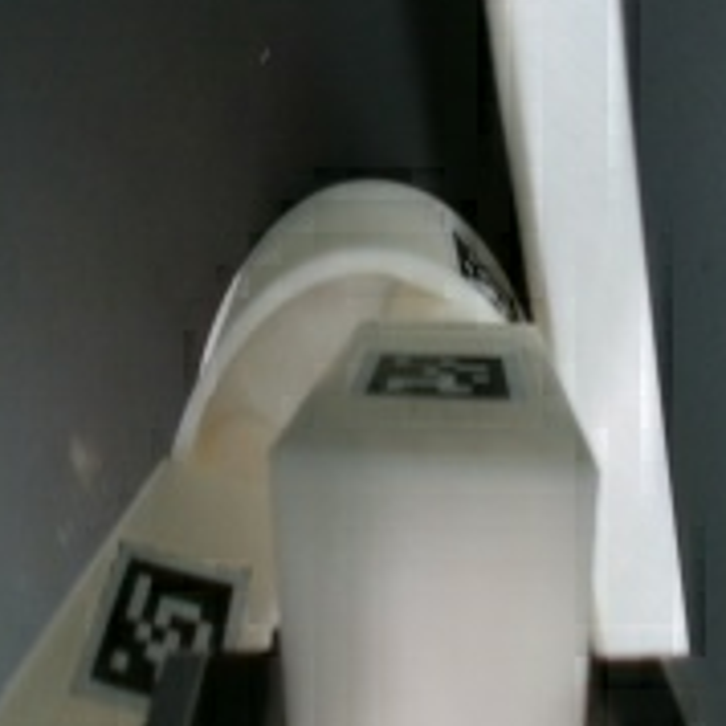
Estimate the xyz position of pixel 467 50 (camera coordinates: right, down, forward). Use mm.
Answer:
(25, -42, 155)

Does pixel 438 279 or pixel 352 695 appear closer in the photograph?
pixel 352 695

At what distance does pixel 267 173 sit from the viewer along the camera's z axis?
6.36 inches

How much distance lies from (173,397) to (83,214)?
3.4 cm

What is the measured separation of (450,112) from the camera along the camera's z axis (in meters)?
0.158

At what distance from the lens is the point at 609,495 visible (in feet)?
0.490

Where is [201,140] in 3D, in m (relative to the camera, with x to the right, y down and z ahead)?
(-0.039, -0.031, 0.160)

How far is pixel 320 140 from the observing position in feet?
0.524

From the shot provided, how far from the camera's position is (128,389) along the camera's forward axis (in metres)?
0.175

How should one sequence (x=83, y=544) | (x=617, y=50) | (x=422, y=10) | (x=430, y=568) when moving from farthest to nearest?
(x=83, y=544), (x=422, y=10), (x=617, y=50), (x=430, y=568)

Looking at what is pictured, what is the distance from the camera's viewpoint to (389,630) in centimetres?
7.7

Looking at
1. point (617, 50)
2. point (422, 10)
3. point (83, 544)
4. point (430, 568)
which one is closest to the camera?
point (430, 568)

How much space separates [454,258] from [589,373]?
36 millimetres

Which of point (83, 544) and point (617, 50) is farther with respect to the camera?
point (83, 544)

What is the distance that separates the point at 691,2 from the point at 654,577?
0.079m

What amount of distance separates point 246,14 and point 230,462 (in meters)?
0.060

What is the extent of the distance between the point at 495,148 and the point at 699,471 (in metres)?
0.082

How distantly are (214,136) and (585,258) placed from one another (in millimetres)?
89

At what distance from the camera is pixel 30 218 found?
16.4 cm

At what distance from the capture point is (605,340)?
14.0cm

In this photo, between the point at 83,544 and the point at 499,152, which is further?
the point at 83,544

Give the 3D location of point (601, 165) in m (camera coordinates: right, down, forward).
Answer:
(0.049, -0.023, 0.131)

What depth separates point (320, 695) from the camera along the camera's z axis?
79mm
